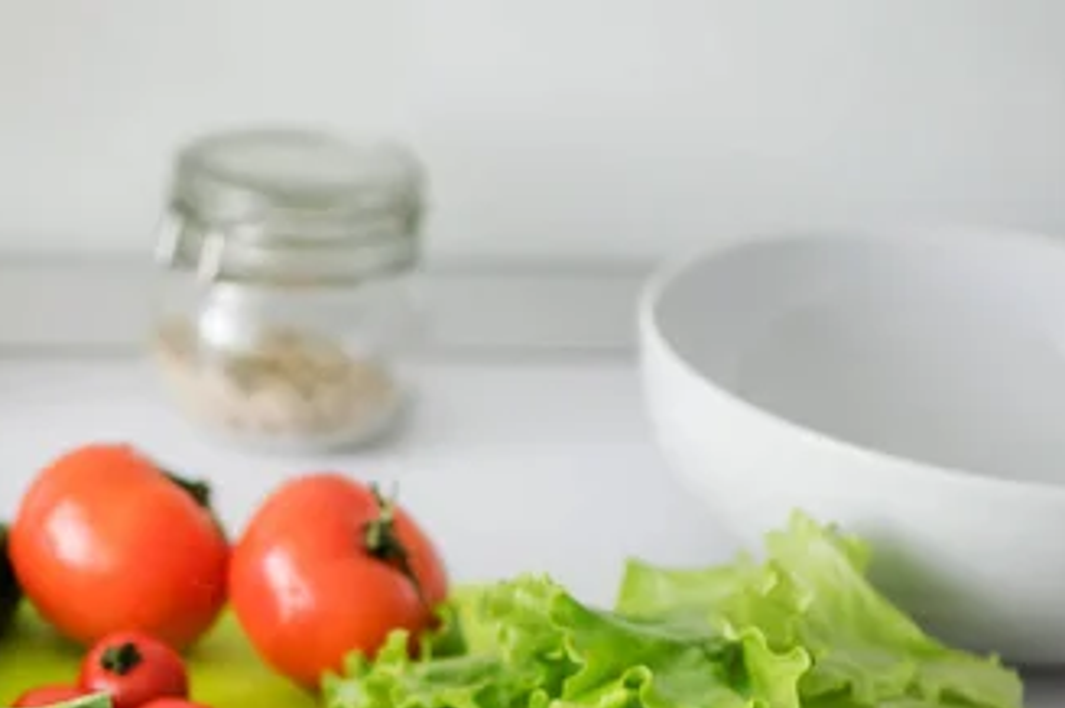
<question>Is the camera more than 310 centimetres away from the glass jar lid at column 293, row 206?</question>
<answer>no</answer>
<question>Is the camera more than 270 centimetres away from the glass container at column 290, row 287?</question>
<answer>no</answer>
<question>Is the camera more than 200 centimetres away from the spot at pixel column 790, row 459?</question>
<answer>no</answer>
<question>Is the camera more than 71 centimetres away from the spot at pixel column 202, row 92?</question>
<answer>yes</answer>
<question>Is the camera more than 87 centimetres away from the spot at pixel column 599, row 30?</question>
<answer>yes</answer>
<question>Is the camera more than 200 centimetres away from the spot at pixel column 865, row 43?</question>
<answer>no</answer>
